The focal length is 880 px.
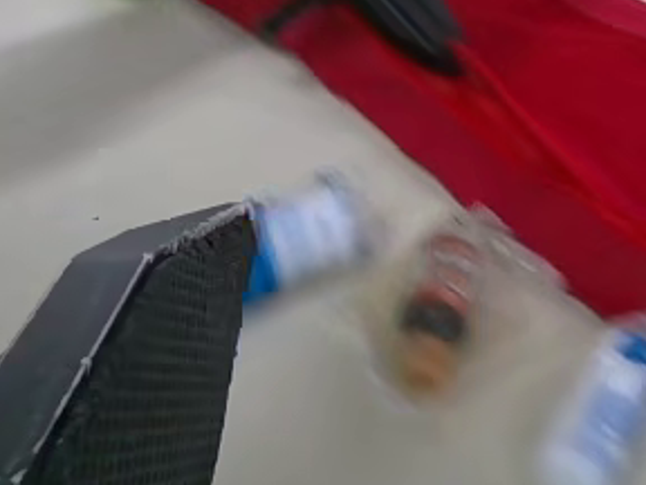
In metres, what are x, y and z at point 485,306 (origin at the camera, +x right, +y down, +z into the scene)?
(0.063, 0.025, 0.335)

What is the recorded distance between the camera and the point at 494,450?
30.3 cm

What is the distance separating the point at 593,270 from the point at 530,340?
0.04 metres

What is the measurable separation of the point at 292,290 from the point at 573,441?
0.12m

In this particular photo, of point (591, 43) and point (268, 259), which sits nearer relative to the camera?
point (268, 259)

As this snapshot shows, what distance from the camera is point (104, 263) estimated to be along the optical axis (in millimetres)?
80

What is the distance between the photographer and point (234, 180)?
1.299 feet

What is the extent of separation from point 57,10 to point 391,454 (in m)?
0.31

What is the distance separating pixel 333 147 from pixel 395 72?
0.171 ft

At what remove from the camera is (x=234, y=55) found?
1.491 ft

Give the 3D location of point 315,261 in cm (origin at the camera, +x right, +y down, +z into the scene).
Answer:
(-0.2, 0.7, 35.4)

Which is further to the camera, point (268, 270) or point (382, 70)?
point (382, 70)

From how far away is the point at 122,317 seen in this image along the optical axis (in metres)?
0.07

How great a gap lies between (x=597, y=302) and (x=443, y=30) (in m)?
0.16

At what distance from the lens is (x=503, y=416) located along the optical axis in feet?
1.02

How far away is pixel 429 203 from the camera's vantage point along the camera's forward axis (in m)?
0.38

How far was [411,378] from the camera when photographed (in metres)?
0.32

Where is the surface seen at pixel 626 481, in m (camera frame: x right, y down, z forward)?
(0.103, 0.082, 0.291)

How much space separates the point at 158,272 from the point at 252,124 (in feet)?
1.14

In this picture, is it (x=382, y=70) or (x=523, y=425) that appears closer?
(x=523, y=425)

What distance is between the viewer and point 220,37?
46.5 cm
